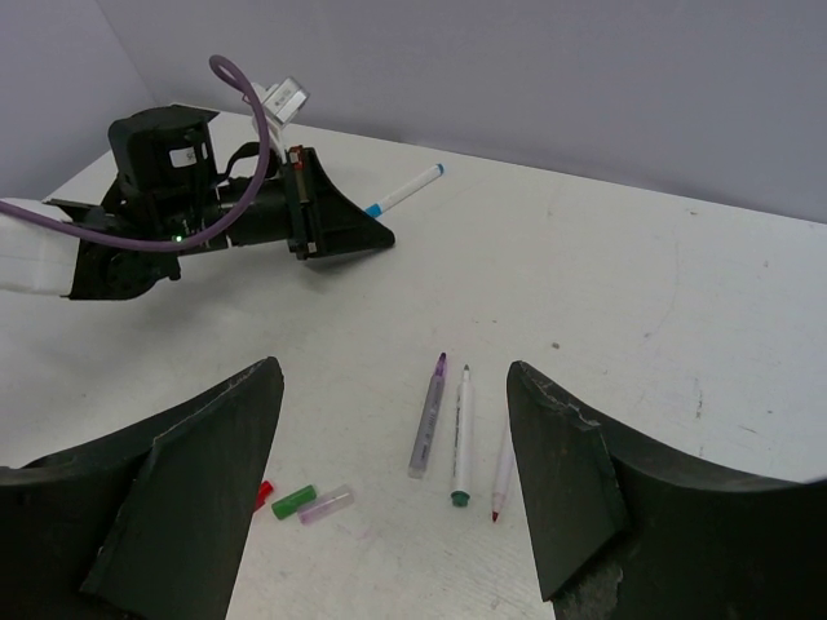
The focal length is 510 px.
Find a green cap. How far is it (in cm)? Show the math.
Pixel: (288, 504)
Opposite edges: (273, 513), (315, 492)
Size in pixels = √((315 − 273)² + (513 − 492)²) = 47 px
Physical size ≈ 3.2 cm
Depth = focal length × physical size / size in pixels = 510 × 3.2 / 47 = 34.7 cm
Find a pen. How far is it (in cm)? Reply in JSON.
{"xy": [418, 465], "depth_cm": 36.3}
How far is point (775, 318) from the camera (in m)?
0.399
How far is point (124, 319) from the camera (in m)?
0.516
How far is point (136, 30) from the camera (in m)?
0.727
